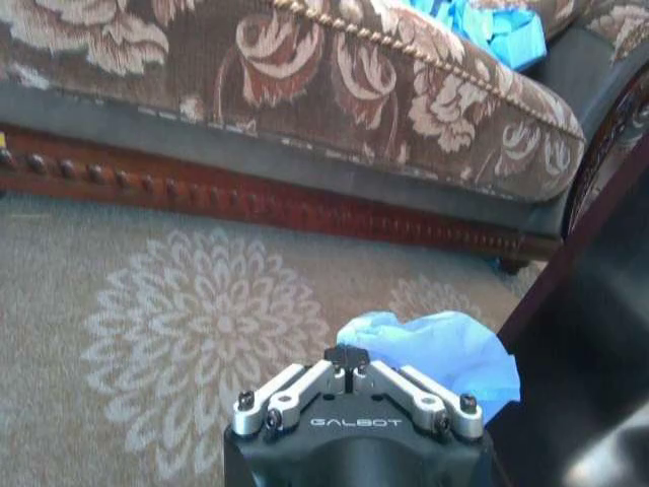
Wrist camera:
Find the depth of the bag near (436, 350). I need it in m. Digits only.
0.221
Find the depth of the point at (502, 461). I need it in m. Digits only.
0.599
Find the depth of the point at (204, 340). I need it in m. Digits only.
0.605
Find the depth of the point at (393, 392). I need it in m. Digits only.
0.143
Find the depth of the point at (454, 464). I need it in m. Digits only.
0.109
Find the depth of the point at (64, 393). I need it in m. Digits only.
0.468
